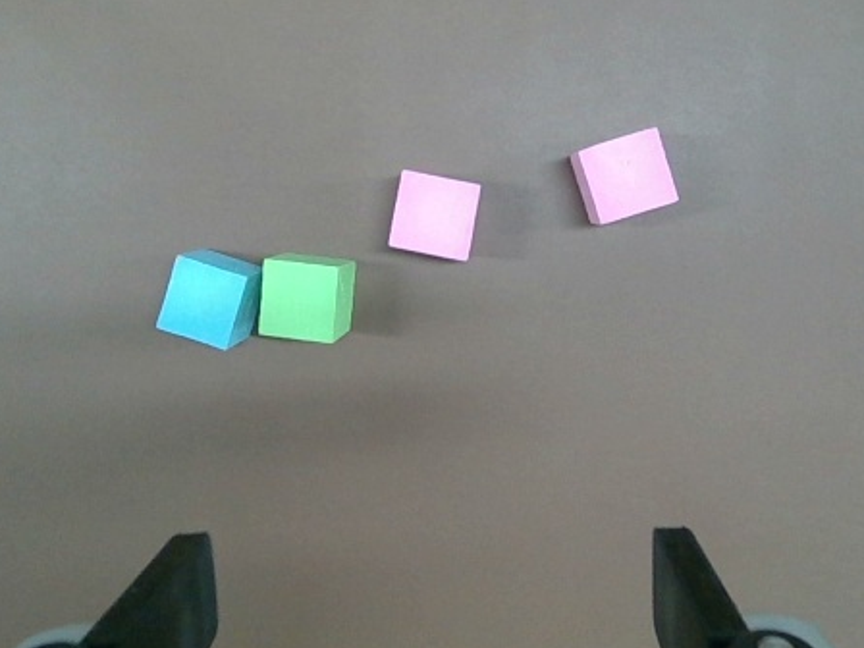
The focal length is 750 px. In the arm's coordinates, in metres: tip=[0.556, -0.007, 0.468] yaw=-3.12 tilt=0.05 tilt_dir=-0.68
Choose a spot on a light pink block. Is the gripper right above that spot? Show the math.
Light pink block: pixel (623, 174)
Going straight down, the gripper lands at: (489, 294)
Offset right in the image ≈ 0.105 m
Offset up in the image ≈ 0.096 m
Image right, in the arm's axes = (cos(yaw), sin(yaw)) = (cos(-3.12), sin(-3.12)) = (-1.000, -0.022)
Image up, in the arm's axes = (-sin(yaw), cos(yaw)) = (0.022, -1.000)
Move = offset right · image right + offset up · image up = 0.105 · (-1.000, -0.022) + 0.096 · (0.022, -1.000) = (-0.103, -0.098) m
Goal = tip + move = (0.556, -0.007) + (-0.103, -0.098) = (0.453, -0.105) m
Distance to move = √((-0.103)² + (-0.098)²) = 0.142 m
Lined up (within 0.02 m)? 0.142 ≥ 0.02, so no
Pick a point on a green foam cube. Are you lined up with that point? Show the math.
Green foam cube: pixel (307, 290)
Going straight down, the gripper lands at: (489, 294)
Offset right in the image ≈ -0.137 m
Offset up in the image ≈ 0.012 m
Image right, in the arm's axes = (cos(yaw), sin(yaw)) = (cos(-3.12), sin(-3.12)) = (-1.000, -0.022)
Image up, in the arm's axes = (-sin(yaw), cos(yaw)) = (0.022, -1.000)
Move = offset right · image right + offset up · image up = -0.137 · (-1.000, -0.022) + 0.012 · (0.022, -1.000) = (0.137, -0.009) m
Goal = tip + move = (0.556, -0.007) + (0.137, -0.009) = (0.693, -0.016) m
Distance to move = √(0.137² + (-0.009)²) = 0.137 m
Lined up (within 0.02 m)? 0.137 ≥ 0.02, so no
